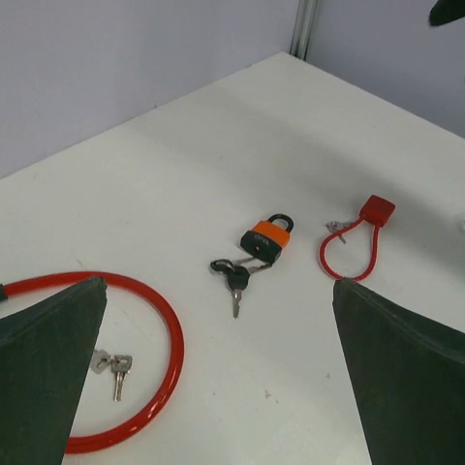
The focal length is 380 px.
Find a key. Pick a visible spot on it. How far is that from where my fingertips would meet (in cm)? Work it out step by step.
Where the fingertips would meet: at (217, 285), depth ≈ 14.9 cm
Key: at (122, 362), depth ≈ 35.0 cm
Forward = object depth − fingertip depth = 35.0 − 14.9 = 20.1 cm
Right of the fingertips ≈ -9.4 cm
Down from the fingertips ≈ 9.8 cm
Straight-line distance = √(forward² + right² + down²) = √(20.1² + (-9.4)² + 9.8²) = 24.3 cm
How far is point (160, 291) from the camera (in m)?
0.402
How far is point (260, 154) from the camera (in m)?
0.554
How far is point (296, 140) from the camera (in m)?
0.579
